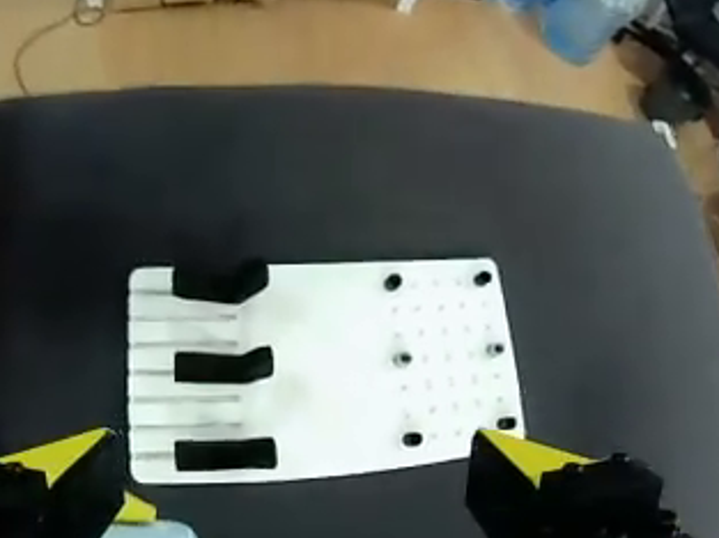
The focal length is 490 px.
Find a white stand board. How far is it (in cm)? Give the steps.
Location: (393, 352)
Endpoints: (323, 265), (328, 477)
Apparent size = √((328 - 323)² + (477 - 265)²) = 212 px
True size ≈ 15.7 cm
Distance = focal length × true size / apparent size = 490 × 15.7 / 212 = 36.3 cm
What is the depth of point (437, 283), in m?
0.38
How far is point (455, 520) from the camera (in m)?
0.32
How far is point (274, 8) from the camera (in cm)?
153.4
